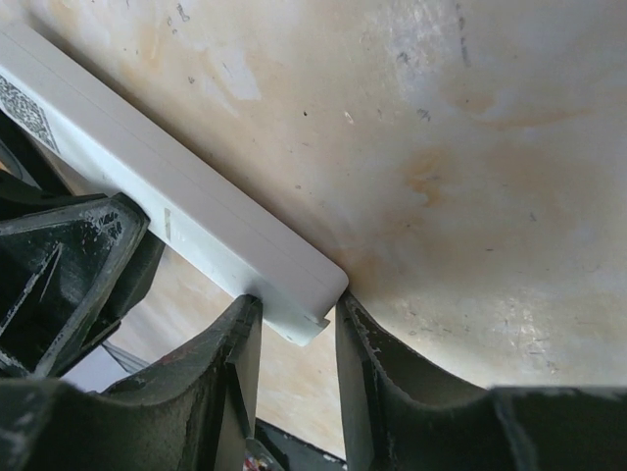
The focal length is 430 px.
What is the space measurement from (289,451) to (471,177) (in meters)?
0.327

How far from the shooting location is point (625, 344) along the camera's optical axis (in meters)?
0.094

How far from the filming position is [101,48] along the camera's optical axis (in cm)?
13.8

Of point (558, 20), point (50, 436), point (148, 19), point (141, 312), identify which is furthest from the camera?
point (141, 312)

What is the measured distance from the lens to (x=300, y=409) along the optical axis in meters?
0.268

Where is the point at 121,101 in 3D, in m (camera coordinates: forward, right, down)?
(0.142, -0.065, -0.045)

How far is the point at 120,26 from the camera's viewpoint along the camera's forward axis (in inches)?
4.90

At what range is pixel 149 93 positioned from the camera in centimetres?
13.8

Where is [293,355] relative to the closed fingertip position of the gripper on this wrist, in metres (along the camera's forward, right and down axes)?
(0.067, -0.004, 0.040)

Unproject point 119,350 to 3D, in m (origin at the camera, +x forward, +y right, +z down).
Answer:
(0.589, -0.274, 0.162)

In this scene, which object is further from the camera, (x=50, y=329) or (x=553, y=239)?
(x=50, y=329)

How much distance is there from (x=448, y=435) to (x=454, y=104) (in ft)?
0.199

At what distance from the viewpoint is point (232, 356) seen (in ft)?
0.294

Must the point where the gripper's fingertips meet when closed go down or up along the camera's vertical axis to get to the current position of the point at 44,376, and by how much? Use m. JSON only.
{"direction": "down", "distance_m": 0.032}

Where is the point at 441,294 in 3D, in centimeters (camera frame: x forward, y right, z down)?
(11.9, 3.6, 1.7)

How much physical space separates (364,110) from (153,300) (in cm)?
25.8

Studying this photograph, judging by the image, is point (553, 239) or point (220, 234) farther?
point (220, 234)

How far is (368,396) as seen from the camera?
72 millimetres

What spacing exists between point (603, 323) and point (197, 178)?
0.383ft

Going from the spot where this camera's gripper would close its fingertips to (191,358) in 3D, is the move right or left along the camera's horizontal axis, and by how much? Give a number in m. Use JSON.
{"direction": "left", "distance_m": 0.018}

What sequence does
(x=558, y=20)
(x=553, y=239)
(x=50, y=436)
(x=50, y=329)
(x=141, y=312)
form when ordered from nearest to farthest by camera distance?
(x=50, y=436) → (x=558, y=20) → (x=553, y=239) → (x=50, y=329) → (x=141, y=312)

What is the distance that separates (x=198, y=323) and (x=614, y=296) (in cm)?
23.7

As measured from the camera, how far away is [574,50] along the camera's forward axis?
0.065 meters

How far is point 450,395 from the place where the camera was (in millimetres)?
64

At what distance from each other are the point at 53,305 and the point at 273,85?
0.123 metres

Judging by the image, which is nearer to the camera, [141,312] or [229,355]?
[229,355]

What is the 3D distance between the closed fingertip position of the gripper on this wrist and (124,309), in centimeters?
10.3
